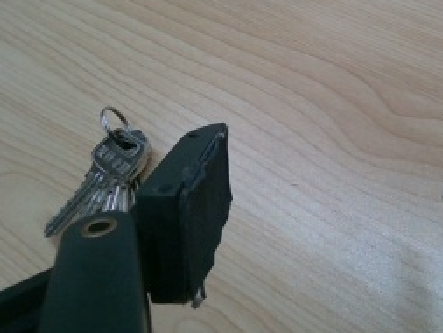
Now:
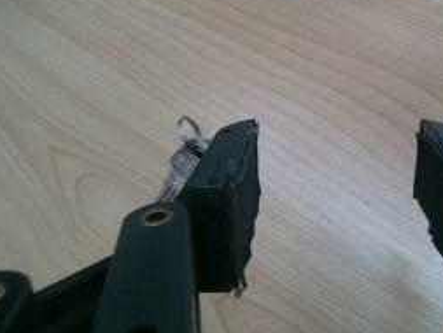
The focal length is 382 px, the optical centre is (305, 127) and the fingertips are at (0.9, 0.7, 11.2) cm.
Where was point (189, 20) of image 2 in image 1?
[122, 14]
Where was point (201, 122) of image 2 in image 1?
[130, 114]
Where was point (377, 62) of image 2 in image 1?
[308, 50]
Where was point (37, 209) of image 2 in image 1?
out of view
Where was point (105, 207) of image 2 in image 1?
[23, 205]
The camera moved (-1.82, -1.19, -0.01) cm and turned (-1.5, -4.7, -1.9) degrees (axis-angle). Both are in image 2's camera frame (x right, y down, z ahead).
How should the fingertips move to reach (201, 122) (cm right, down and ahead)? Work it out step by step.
In image 1: (130, 114)
Lens distortion: small
Corrected for the turn = (130, 114) rotated by (1.5, 4.7, 1.9) degrees = (167, 99)
Parallax in x = 167 - 201 = -34 px
Pixels from centre = 167 - 305 = -138 px
Depth = (focal length · move right - pixels from centre · move ahead) / parallax = (382 · (-1.82) - (-138) · (-0.01)) / (-34) = (-695.24 - 1.38) / (-34) = -696.62 / (-34) = 20.5 cm
Right of the camera = (x - centre x) · depth / focal length = (201 - 305) · 20.5 / 382 = -5.6 cm
Down from the camera = (y - centre y) · depth / focal length = (122 - 127) · 20.5 / 382 = -0.3 cm
Offset = (right, down, depth) - fingertips = (-5.6, -0.3, 20.5) - (0.9, 0.7, 11.2) = (-6.5, -1.0, 9.3) cm
Would the fingertips close on that exact spot? no
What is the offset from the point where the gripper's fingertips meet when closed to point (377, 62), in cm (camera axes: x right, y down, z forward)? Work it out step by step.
In image 1: (308, 50)
Lens distortion: small
Corrected for the turn = (308, 50) rotated by (1.5, 4.7, 1.9) degrees = (342, 40)
Parallax in x = 342 - 377 = -35 px
Pixels from centre = 342 - 305 = 37 px
Depth = (focal length · move right - pixels from centre · move ahead) / parallax = (382 · (-1.82) - 37 · (-0.01)) / (-35) = (-695.24 - (-0.37)) / (-35) = -694.87 / (-35) = 19.9 cm
Right of the camera = (x - centre x) · depth / focal length = (377 - 305) · 19.9 / 382 = 3.8 cm
Down from the camera = (y - centre y) · depth / focal length = (62 - 127) · 19.9 / 382 = -3.4 cm
Offset = (right, down, depth) - fingertips = (3.8, -3.4, 19.9) - (0.9, 0.7, 11.2) = (2.9, -4.1, 8.7) cm
Would the fingertips close on that exact spot? no
